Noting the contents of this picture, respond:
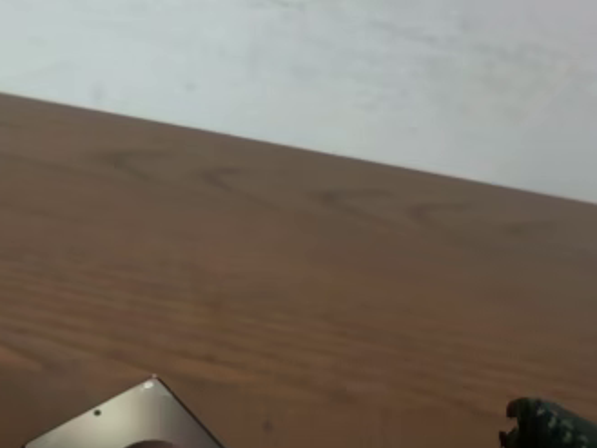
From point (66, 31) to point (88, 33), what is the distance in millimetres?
20

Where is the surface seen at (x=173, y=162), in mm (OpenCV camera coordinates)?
(-116, -57, 532)

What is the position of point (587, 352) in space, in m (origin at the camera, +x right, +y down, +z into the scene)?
(0.212, 0.096, 0.460)

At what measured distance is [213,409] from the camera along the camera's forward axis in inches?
12.16

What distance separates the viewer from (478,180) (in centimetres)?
70.3

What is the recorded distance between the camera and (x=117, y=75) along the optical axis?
0.566 meters

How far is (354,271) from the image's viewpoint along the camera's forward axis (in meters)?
0.463

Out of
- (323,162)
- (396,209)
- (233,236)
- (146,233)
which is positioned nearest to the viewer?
(146,233)

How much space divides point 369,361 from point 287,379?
62 millimetres

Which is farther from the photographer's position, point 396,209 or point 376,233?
point 396,209

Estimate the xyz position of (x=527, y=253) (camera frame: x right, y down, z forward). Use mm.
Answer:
(212, 27, 578)

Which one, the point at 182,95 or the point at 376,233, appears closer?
the point at 376,233

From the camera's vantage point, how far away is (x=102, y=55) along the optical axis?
0.552 m

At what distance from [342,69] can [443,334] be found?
29.8cm

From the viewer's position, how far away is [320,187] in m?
0.573

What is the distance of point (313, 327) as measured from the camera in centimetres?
39.0

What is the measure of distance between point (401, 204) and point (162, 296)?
0.297 m

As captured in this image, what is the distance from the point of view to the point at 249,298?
396 mm

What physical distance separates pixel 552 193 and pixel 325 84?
1.036ft

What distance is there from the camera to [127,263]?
1.280 feet

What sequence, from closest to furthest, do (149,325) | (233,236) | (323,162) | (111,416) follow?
(111,416) < (149,325) < (233,236) < (323,162)

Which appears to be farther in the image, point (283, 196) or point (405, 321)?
point (283, 196)

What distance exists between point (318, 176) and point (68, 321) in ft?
1.055
